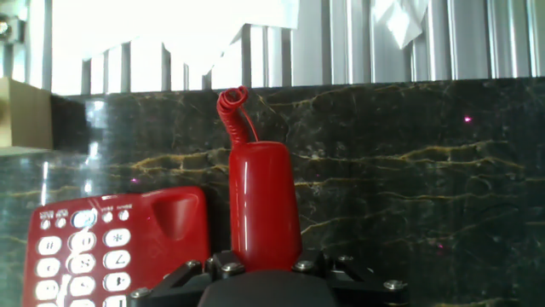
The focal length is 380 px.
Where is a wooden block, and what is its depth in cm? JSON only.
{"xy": [25, 101], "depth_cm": 33.8}
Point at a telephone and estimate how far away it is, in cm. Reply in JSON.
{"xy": [111, 241], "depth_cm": 33.0}
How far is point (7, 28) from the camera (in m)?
0.374
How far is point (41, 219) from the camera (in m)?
0.341
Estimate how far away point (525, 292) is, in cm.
35.7
